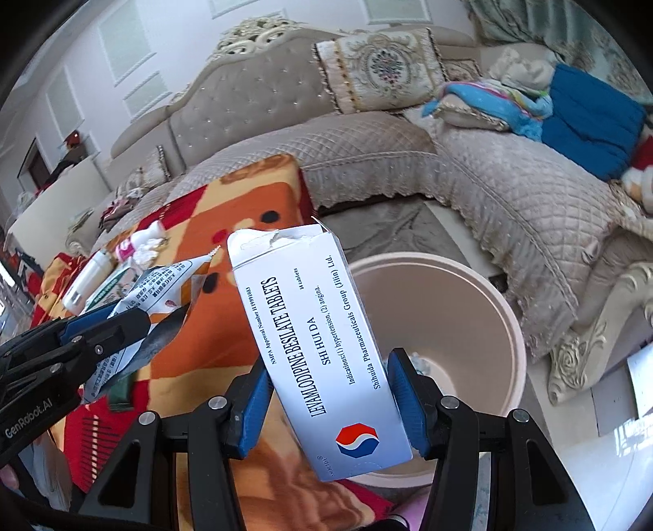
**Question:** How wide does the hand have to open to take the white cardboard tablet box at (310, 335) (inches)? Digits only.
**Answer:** 1.8

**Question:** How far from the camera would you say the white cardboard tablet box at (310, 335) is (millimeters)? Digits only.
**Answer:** 98

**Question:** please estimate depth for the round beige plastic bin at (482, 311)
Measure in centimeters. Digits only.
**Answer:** 25.6

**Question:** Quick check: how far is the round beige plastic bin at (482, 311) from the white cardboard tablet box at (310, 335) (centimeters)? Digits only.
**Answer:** 24.5

